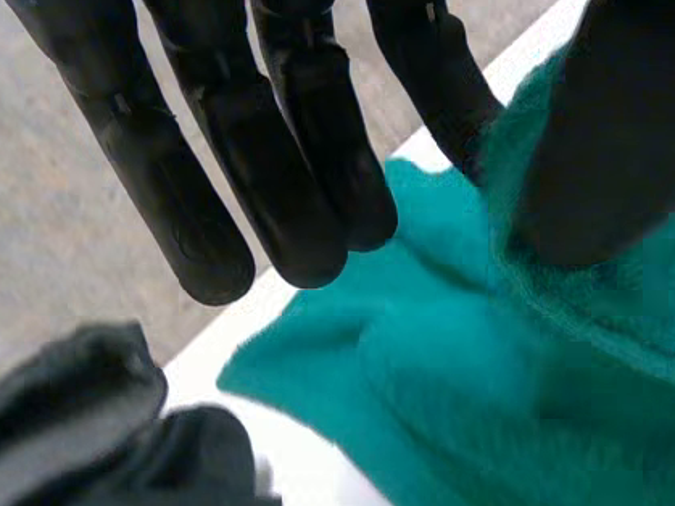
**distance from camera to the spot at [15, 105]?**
57.8 cm.

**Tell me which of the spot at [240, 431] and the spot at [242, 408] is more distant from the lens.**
My answer is the spot at [242, 408].

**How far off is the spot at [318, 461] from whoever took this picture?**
Maybe 26.6 cm.

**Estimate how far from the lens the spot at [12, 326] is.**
The spot at [12, 326] sits about 59.2 cm away.

